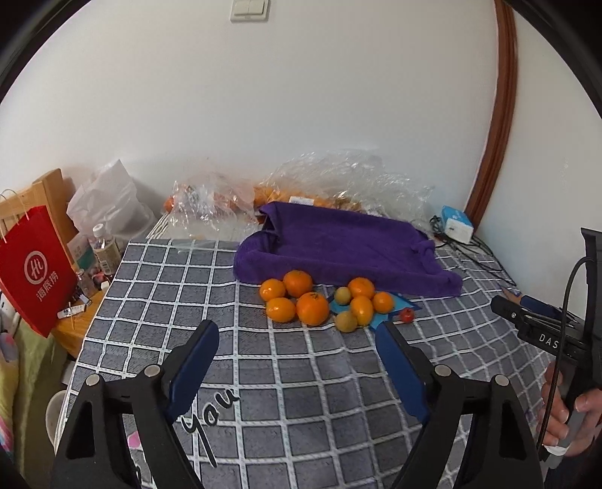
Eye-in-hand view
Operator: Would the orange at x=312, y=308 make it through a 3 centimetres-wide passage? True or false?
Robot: false
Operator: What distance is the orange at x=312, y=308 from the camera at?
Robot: approx. 27.4 centimetres
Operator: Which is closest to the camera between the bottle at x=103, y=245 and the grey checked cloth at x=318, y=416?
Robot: the grey checked cloth
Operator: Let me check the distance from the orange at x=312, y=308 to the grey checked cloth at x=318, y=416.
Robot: approx. 12.8 centimetres
